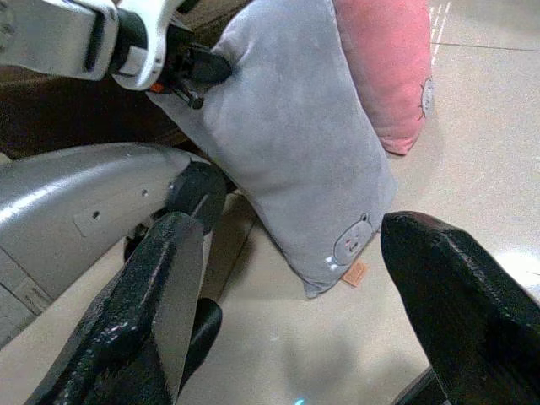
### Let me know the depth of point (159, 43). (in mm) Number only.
246

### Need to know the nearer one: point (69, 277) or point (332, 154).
point (69, 277)

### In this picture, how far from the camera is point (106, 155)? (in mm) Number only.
273

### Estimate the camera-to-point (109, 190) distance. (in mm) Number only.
261

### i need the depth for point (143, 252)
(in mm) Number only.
73

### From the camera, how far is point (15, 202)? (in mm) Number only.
211

